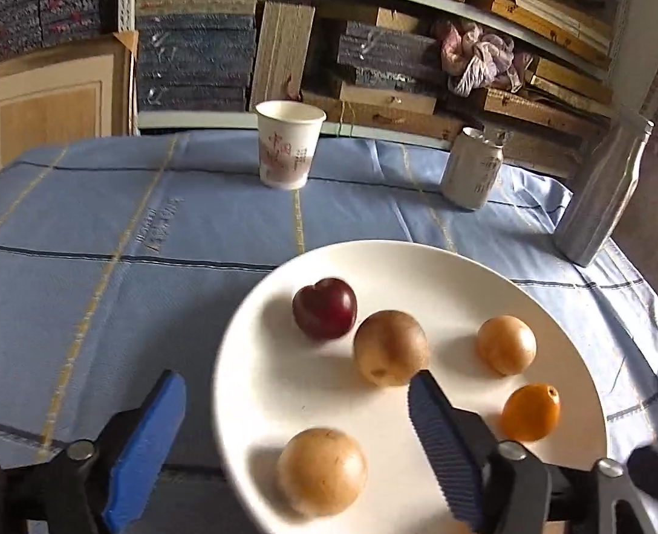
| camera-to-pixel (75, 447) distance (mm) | 62 |
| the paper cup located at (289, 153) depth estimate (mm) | 368 |
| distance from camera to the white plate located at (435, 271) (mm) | 289 |
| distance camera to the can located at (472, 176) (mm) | 411 |
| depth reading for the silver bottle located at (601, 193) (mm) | 355 |
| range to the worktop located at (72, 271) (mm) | 248 |
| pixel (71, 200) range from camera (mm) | 318 |
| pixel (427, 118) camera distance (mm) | 1242 |
